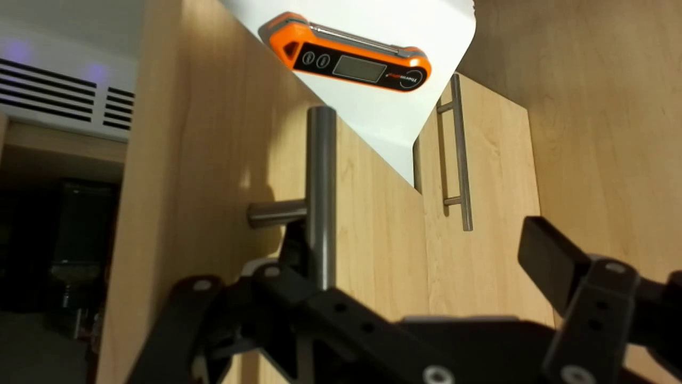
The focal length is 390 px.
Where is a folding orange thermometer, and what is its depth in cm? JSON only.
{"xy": [321, 51], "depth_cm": 31.2}
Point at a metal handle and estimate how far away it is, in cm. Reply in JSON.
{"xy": [462, 199], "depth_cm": 47.9}
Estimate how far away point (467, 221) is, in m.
0.47
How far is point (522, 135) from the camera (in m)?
0.68
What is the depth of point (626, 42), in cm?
60.4
